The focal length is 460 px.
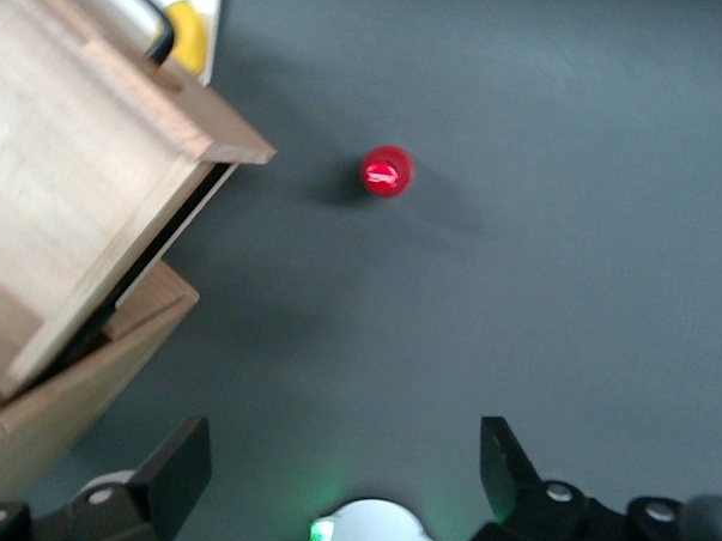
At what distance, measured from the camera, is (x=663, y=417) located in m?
0.628

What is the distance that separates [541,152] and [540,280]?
162mm

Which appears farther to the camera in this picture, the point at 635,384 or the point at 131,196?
the point at 635,384

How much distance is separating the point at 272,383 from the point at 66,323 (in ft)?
1.216

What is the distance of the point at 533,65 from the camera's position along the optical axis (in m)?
0.523

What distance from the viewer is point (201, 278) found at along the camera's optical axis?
63.6 cm

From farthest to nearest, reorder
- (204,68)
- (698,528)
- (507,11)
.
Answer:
(204,68) > (507,11) > (698,528)

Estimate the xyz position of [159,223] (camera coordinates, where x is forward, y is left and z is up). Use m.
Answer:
(0.321, 0.139, 0.033)

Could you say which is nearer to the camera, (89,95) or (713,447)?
(89,95)

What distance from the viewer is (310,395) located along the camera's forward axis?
2.194 ft

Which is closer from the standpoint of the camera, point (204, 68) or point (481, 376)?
point (204, 68)

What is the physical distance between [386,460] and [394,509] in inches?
3.18

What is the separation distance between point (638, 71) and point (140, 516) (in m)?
0.619

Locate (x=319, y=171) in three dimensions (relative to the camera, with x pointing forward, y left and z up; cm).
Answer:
(58.1, 5.2, 12.4)

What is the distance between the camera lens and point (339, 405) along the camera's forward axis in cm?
66.9

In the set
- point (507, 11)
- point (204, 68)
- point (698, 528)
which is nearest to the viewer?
point (698, 528)

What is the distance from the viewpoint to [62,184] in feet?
1.151

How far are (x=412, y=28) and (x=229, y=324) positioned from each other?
1.474ft

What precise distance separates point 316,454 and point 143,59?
579 mm

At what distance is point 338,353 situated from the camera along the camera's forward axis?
647 mm

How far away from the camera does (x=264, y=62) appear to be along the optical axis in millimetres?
551

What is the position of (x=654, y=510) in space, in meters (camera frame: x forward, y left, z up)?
(0.091, -0.059, -0.048)

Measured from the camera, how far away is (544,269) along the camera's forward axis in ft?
1.925
